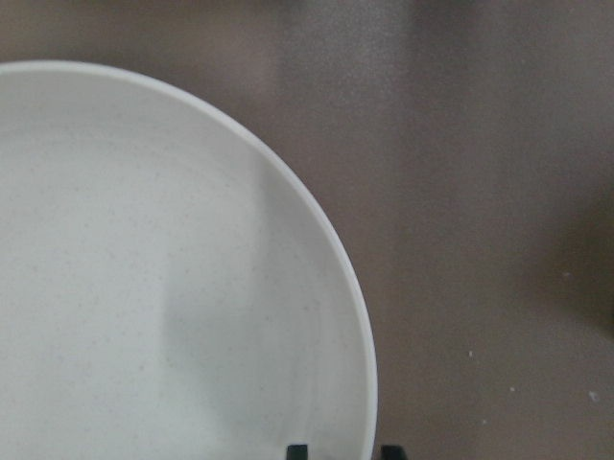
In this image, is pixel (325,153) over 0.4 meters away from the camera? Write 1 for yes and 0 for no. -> 0
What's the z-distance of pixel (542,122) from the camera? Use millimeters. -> 159 millimeters
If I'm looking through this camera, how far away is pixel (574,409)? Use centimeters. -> 15 centimeters
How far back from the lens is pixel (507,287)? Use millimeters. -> 158 millimeters
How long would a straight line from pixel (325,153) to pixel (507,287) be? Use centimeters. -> 8 centimeters
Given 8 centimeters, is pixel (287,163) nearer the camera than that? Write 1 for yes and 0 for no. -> 0
